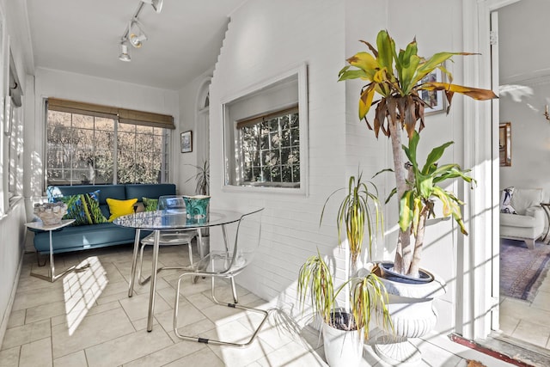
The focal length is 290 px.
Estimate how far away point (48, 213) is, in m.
3.032
